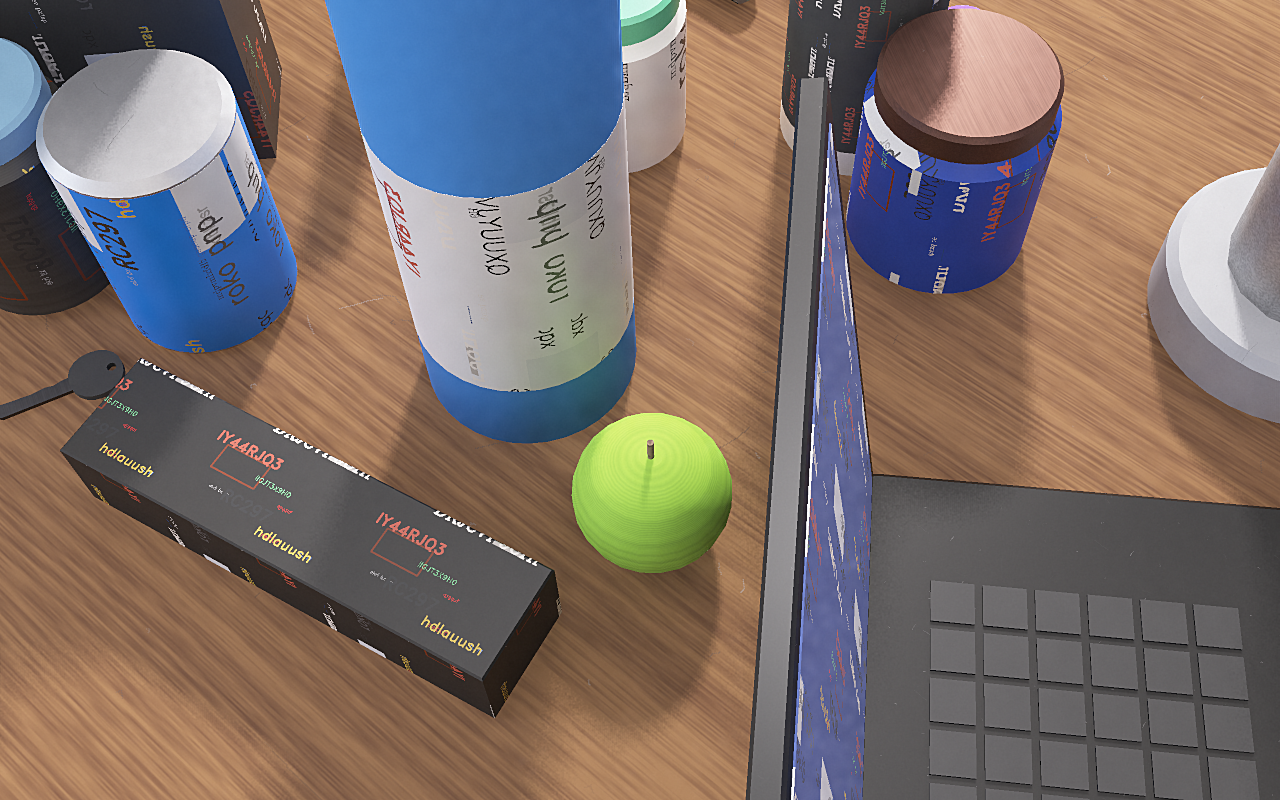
Tell me how far into the scene the can near [170, 197] sits, measured from the camera.
A: 17.8 cm
B: 52.4 cm
C: 30.5 cm
B
how far apart pixel [766, 547] and the box near [319, 534]
A: 25.4 cm
B: 48.2 cm
A
What's the range from the camera to the box near [319, 534]?
A: 52.0 cm
B: 24.1 cm
C: 5.2 cm
D: 11.1 cm
A
